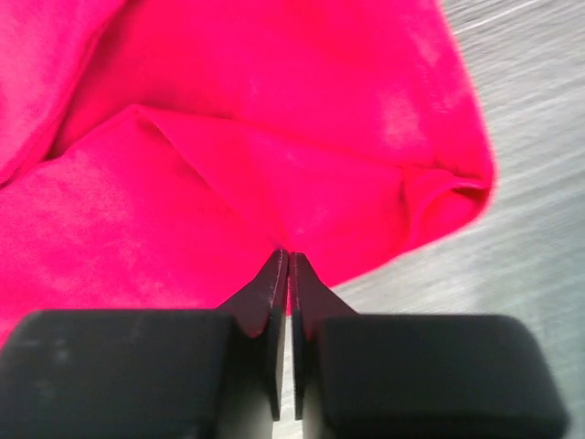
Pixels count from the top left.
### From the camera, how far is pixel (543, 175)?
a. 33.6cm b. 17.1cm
b

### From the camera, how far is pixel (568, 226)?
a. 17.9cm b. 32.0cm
a

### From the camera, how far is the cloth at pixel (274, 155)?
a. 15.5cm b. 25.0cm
a

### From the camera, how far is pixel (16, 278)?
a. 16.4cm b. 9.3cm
a

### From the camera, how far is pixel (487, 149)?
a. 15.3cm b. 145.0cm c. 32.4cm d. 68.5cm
a

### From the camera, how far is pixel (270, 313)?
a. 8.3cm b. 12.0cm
a

